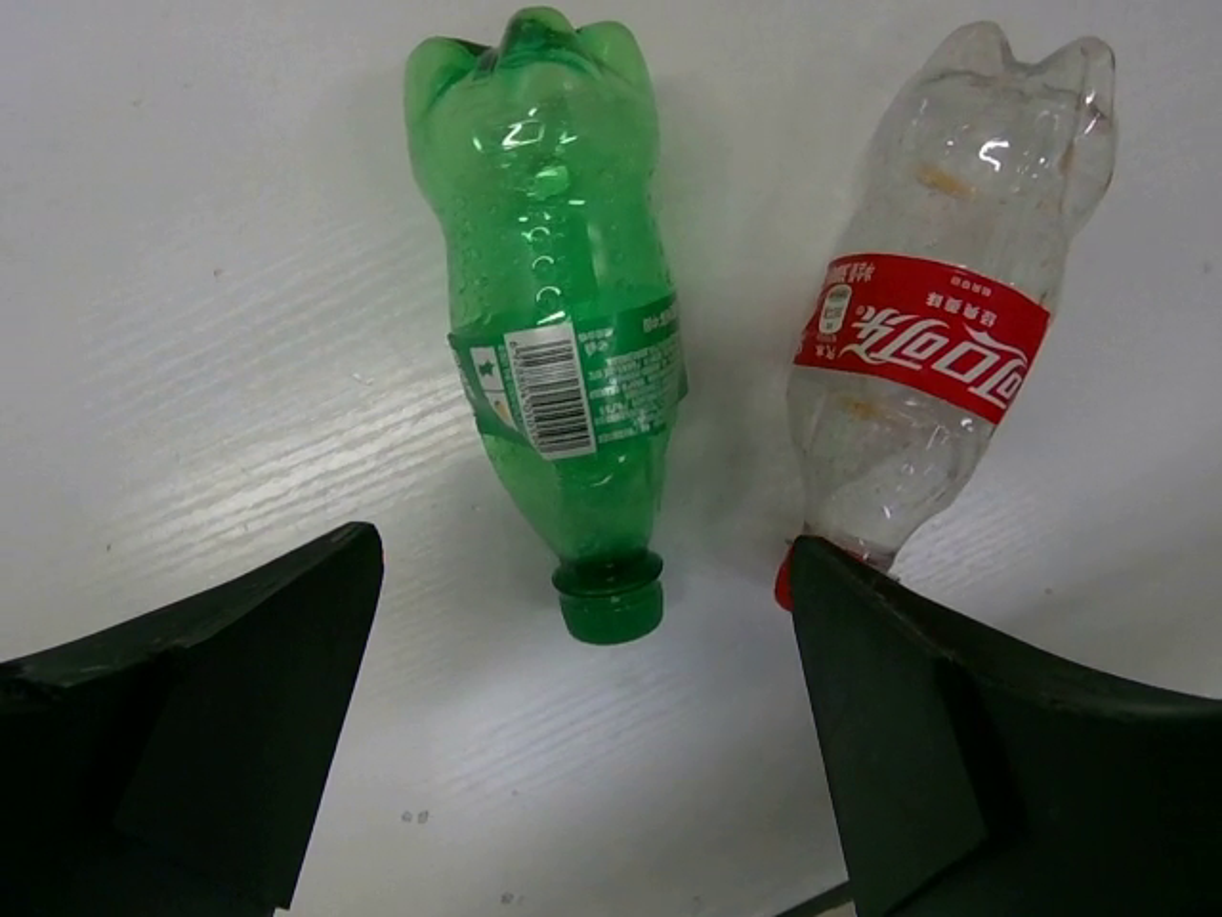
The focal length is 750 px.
Input: After mirroring the image top-to-bottom, is the red label near (936, 383) on the left or right side?
Output: right
Input: Printing this photo line by line beginning at the top, would the red label near (936, 383) start printing later than the green cap near (611, 606)?
Output: no
Input: Hit the red label near (936, 383) sideways toward the farthest side edge of the frame. Which way is that, right or left?
Output: left
Input: Ranking the objects by how close they appear to the image's bottom edge, closest first, does the green cap near (611, 606) rank above the red label near (936, 383)?
Output: yes
